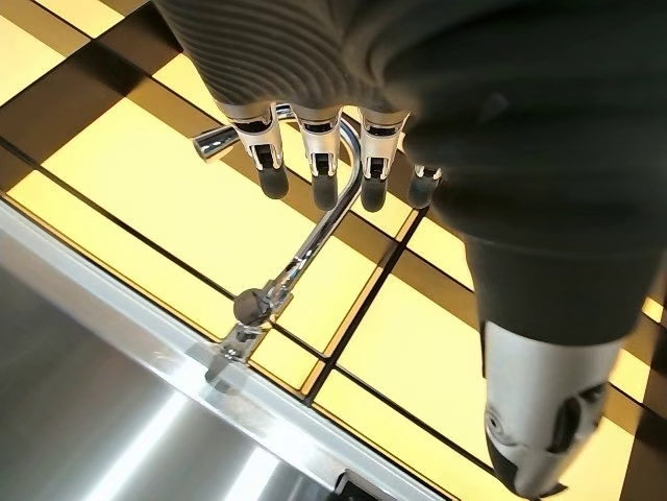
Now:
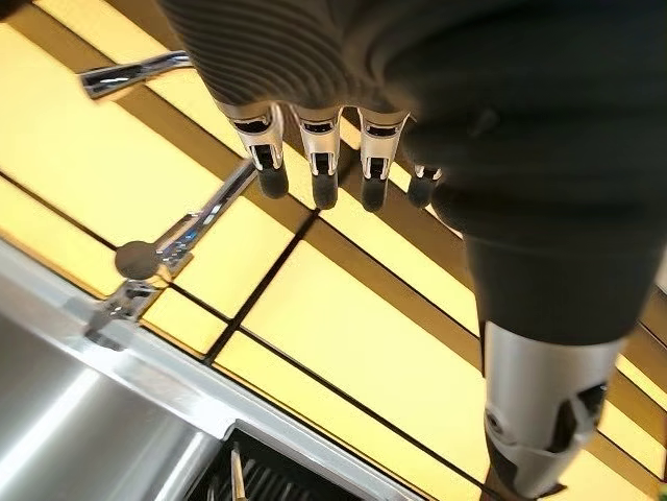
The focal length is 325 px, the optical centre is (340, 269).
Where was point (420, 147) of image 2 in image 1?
on the gripper
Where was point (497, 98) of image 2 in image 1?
on the gripper
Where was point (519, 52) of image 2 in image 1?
on the gripper
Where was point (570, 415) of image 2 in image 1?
on the gripper
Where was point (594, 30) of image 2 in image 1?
on the gripper
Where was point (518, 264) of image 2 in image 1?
on the gripper
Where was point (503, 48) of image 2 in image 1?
on the gripper
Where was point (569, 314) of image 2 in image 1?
on the gripper
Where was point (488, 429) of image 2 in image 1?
on the gripper
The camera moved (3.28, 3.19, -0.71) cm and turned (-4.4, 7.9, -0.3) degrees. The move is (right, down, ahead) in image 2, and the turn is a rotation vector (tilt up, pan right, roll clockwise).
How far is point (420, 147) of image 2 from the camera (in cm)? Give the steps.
In image 1: it moves with the camera, so can't triangulate
Estimated depth ≈ 6.3 cm
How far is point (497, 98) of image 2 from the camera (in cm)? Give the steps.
In image 1: it moves with the camera, so can't triangulate
Estimated depth ≈ 5.1 cm
